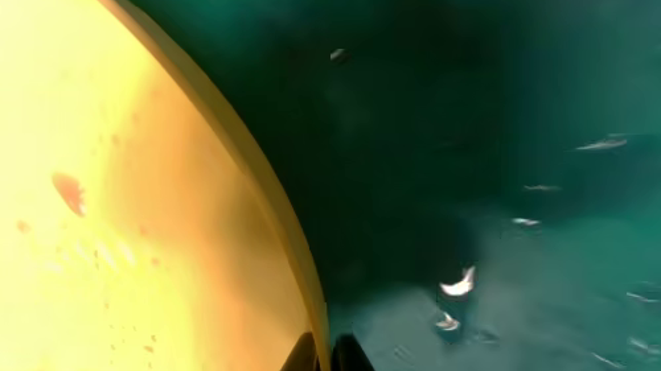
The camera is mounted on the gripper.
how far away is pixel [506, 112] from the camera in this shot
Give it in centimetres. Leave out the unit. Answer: 8.7
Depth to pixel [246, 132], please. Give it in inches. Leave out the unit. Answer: 3.8
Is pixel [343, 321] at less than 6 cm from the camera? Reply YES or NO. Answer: NO.
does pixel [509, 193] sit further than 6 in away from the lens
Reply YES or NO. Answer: NO.
